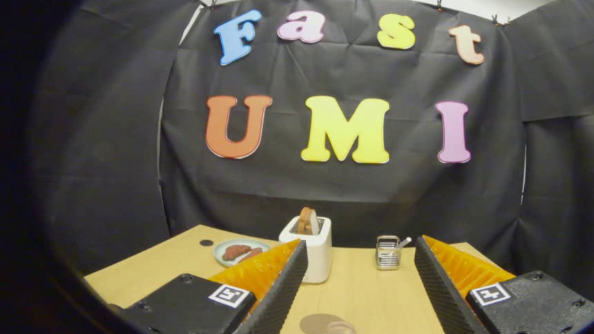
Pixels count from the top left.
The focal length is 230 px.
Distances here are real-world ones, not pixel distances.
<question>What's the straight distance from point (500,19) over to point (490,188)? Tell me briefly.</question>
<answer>Around 127.8 centimeters.</answer>
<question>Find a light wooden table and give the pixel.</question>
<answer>(381,303)</answer>
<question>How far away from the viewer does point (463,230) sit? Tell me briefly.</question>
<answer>Somewhere near 74.9 centimeters.</answer>
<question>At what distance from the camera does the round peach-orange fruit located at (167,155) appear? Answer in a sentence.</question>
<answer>I don't see the round peach-orange fruit anywhere in the frame.</answer>
